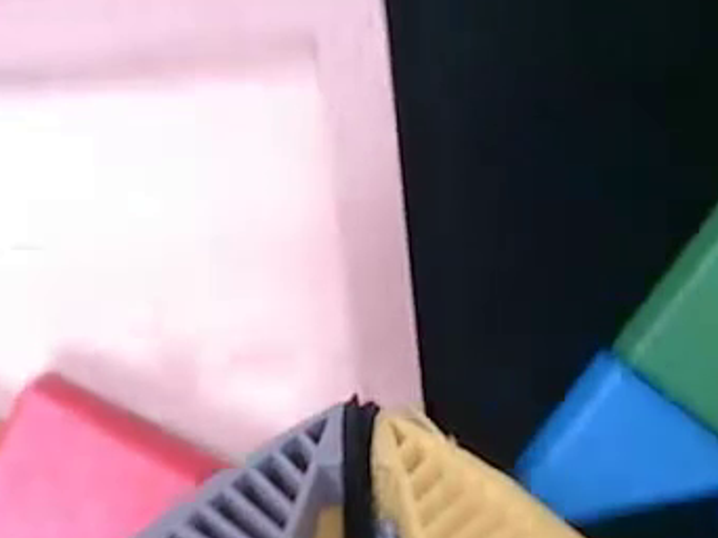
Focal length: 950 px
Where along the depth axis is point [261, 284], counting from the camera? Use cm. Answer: I'd estimate 14.0 centimetres.
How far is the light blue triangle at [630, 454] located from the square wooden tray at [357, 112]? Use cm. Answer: It comes to 6.7 centimetres.
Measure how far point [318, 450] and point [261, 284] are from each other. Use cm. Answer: My estimate is 3.3 centimetres.
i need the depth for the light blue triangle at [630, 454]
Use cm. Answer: That's 14.5 centimetres.
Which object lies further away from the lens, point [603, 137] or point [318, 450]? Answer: I'd go with point [603, 137].
